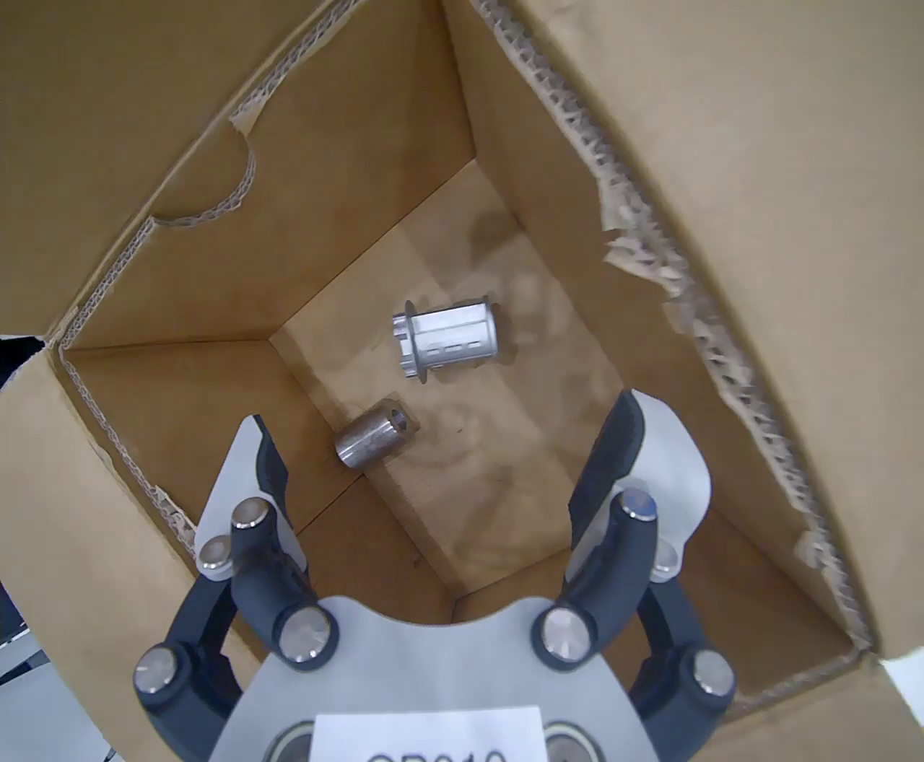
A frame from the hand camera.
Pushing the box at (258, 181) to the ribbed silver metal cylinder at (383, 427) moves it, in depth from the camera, farther
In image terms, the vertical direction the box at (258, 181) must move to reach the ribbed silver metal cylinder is down.
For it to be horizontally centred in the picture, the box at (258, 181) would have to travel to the right.
